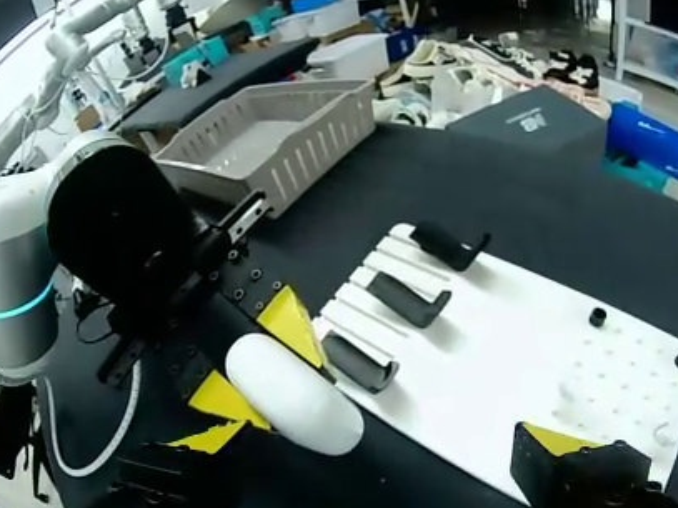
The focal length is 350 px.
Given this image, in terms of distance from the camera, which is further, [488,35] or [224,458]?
[488,35]

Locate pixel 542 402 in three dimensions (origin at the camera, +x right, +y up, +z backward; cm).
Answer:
(13.0, -9.4, -18.4)

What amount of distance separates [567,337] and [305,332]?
191 millimetres

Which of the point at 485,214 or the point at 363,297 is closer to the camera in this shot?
the point at 363,297

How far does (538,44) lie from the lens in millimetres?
2566

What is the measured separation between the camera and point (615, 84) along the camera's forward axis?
43.21 inches

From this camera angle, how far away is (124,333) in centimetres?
15.5

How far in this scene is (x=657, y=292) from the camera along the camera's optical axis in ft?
0.662

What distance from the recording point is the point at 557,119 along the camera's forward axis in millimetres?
605

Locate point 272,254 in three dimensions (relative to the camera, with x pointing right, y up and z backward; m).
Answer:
(-0.073, 0.001, -0.383)

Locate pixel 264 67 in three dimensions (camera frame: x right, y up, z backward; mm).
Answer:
(-308, 731, -1216)

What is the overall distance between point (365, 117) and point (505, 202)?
9.71 inches

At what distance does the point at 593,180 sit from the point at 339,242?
28.9cm

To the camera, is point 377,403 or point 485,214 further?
point 485,214

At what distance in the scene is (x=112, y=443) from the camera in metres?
0.281

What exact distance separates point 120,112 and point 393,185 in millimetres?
2922

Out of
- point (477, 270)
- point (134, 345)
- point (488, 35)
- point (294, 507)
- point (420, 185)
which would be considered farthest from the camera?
point (488, 35)

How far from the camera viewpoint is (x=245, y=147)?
62.4 cm

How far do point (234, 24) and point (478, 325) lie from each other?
4.129 meters

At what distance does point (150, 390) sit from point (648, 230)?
53.3 centimetres

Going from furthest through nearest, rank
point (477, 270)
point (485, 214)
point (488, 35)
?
point (488, 35), point (485, 214), point (477, 270)

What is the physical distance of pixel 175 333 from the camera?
0.495 ft

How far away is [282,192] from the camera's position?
417 millimetres
